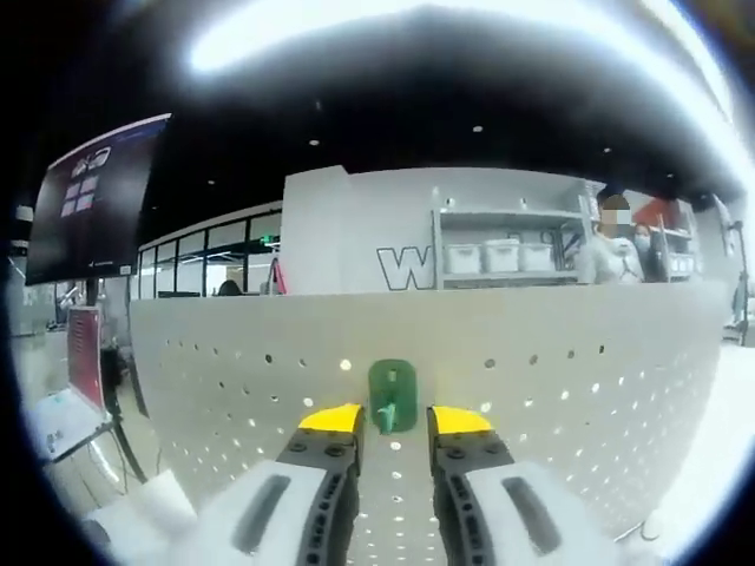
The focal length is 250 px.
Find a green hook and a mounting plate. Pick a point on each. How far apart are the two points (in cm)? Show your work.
Green hook: pixel (392, 395), depth: about 12.3 cm
Mounting plate: pixel (566, 389), depth: about 11.1 cm
Gap in the image plane: about 10.2 cm
Depth gap = 12.3 - 11.1 = 1.2 cm
Straight-line distance = sqrt(gap in the image plane^2 + depth gap^2) = sqrt(10.2^2 + 1.2^2) = 10.3 cm
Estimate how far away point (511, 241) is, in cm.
187.1
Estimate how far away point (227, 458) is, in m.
0.143
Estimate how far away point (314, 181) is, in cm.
265.8
